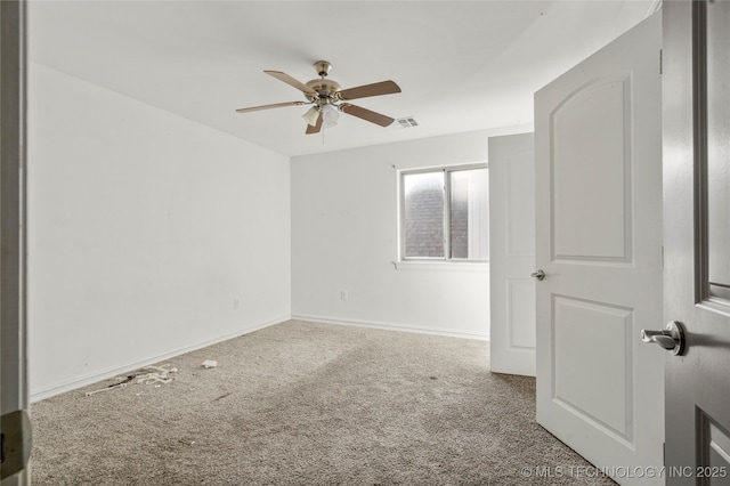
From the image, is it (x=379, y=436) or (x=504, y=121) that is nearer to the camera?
(x=379, y=436)

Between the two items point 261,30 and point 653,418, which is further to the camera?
point 261,30

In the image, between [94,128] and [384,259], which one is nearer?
[94,128]

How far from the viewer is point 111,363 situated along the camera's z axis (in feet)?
9.61

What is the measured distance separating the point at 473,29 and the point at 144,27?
78.5 inches

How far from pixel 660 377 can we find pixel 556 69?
2249mm

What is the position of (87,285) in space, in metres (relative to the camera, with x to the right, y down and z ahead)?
(-2.22, 0.34, 2.79)

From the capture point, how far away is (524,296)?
2.79m

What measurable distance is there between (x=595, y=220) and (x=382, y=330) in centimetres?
315

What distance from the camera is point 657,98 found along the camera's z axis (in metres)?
1.38

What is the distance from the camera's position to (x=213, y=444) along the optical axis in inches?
75.5

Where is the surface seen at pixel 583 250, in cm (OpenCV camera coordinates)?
(109, 4, 174)

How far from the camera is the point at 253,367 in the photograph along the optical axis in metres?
3.10

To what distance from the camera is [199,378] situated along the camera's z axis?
2.87m

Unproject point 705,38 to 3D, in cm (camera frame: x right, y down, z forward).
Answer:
(64, -39, 66)

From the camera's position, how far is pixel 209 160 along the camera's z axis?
3848mm

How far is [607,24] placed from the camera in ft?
6.81

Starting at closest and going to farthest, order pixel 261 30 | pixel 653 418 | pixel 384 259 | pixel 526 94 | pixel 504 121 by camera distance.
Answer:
pixel 653 418 → pixel 261 30 → pixel 526 94 → pixel 504 121 → pixel 384 259

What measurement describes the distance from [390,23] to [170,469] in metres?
2.69

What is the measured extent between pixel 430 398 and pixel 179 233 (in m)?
2.83

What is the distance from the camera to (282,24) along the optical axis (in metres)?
2.06

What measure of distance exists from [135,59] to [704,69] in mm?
3029

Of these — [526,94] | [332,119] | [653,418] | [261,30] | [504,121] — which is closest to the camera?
[653,418]
